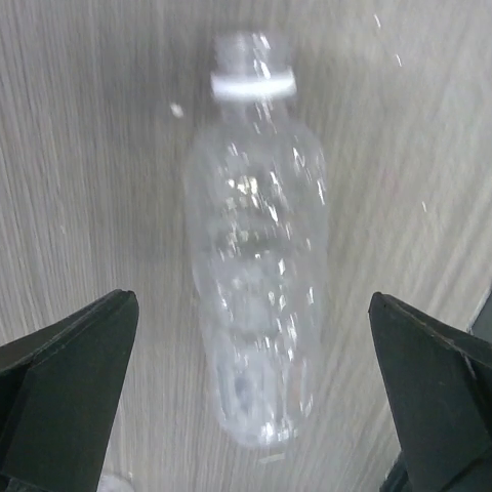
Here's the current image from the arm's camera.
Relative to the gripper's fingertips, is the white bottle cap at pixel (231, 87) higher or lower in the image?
higher
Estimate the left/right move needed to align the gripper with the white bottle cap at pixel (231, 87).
left by 1.0 centimetres
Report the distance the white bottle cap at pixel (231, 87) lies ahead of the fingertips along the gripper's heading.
around 9.1 centimetres
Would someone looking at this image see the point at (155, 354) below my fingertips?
yes
